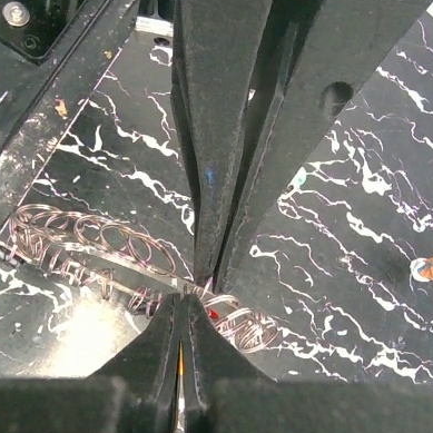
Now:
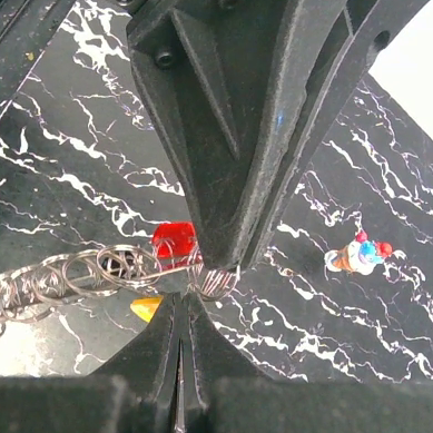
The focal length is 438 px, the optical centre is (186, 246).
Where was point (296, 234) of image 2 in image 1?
[379, 239]
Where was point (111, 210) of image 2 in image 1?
[181, 209]
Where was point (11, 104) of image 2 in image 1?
[88, 102]
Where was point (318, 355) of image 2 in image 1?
[397, 371]
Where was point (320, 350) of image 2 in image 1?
[399, 365]
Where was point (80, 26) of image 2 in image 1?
hidden
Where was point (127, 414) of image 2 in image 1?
on the gripper
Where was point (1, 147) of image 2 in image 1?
[77, 145]
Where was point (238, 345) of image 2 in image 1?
[306, 354]
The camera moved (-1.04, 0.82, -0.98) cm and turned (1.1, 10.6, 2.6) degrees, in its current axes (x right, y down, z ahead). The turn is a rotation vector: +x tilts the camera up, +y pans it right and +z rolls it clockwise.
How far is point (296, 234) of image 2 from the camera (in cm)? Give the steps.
Match in image 1: (379, 239)
Lens distortion: small
With the camera's turn undone = (379, 239) rotated by (-1.1, -10.6, -2.6) degrees = (288, 241)
Parallax in x = 288 - 296 = -8 px, too small to triangulate
Depth ≈ 50.7 cm
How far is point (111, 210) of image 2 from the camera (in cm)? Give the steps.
Match in image 1: (181, 209)
Lens distortion: small
With the camera's turn undone = (181, 209) rotated by (-1.1, -10.6, -2.6) degrees = (97, 219)
Parallax in x = 97 - 111 = -14 px
Pixels from centre = 97 - 186 = -89 px
Depth = (focal length * move right - pixels from centre * move ahead) / parallax = (438 * (-1.04) - (-89) * (-0.98)) / (-14) = (-455.52 - 87.22) / (-14) = -542.74 / (-14) = 38.8 cm
